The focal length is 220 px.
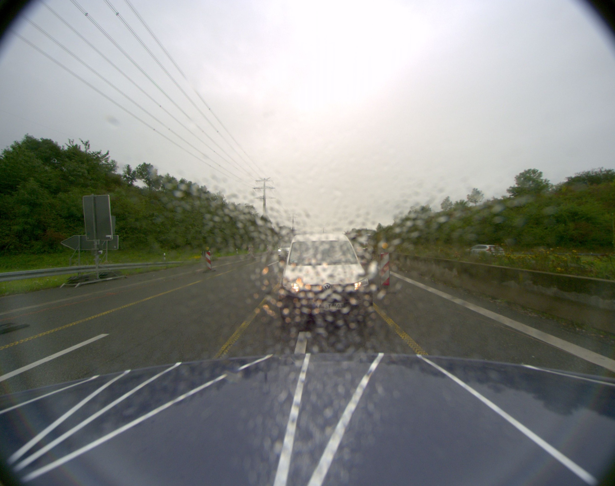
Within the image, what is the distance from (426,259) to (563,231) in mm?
47325

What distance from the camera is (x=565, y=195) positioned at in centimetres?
4557

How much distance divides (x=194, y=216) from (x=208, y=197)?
22668 mm

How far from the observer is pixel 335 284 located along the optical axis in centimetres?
385

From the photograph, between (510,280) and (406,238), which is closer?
(510,280)

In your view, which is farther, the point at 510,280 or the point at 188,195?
the point at 188,195

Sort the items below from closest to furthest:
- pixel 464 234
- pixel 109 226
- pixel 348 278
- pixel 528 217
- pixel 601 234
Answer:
pixel 348 278 → pixel 109 226 → pixel 601 234 → pixel 528 217 → pixel 464 234

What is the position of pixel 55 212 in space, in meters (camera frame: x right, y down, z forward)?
(-27.14, -3.50, 23.18)

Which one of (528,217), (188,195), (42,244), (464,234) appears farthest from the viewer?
(188,195)

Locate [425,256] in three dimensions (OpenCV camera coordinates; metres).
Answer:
(5.66, 0.54, 10.48)

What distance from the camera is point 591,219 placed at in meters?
35.8

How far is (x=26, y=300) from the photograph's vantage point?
7.30 metres

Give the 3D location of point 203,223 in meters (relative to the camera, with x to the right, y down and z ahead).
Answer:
(-19.21, -4.02, 39.43)

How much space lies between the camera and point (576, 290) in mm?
3792

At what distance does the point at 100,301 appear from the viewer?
678 centimetres

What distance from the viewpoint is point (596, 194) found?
1690 inches

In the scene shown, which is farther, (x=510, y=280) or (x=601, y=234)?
(x=601, y=234)

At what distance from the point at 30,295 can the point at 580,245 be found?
2428 inches

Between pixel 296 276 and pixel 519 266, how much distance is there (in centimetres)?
554

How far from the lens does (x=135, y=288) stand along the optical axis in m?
8.75

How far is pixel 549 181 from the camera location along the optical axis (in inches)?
2038

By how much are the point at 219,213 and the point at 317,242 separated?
49.2 metres

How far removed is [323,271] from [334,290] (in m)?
0.68
